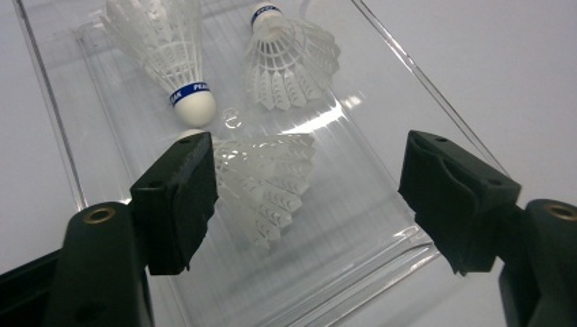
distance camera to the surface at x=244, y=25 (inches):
9.5
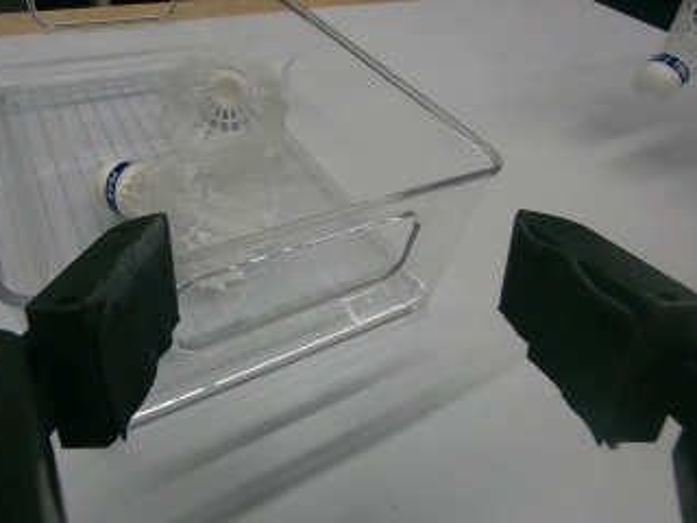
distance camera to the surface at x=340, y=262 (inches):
8.9
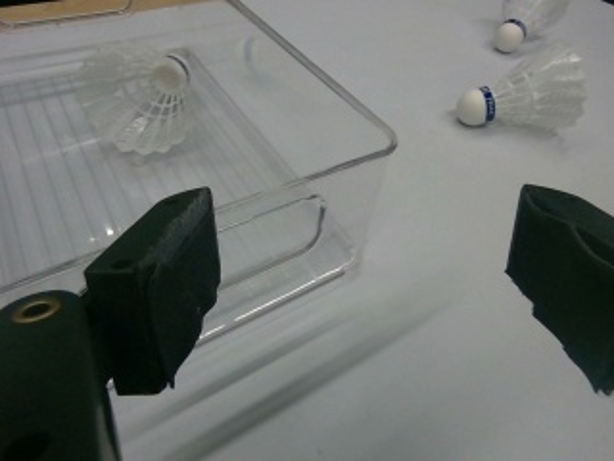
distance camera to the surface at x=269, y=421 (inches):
6.3
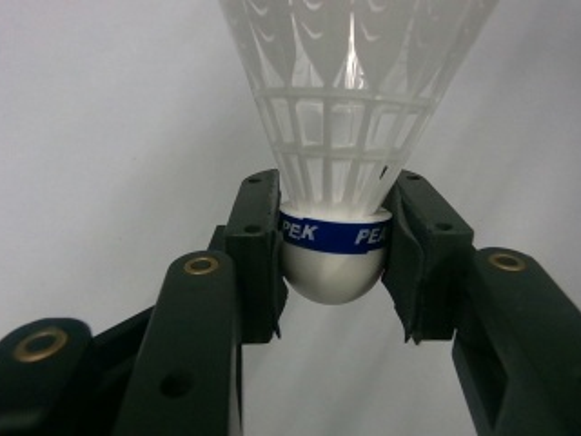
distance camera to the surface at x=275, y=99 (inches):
3.1
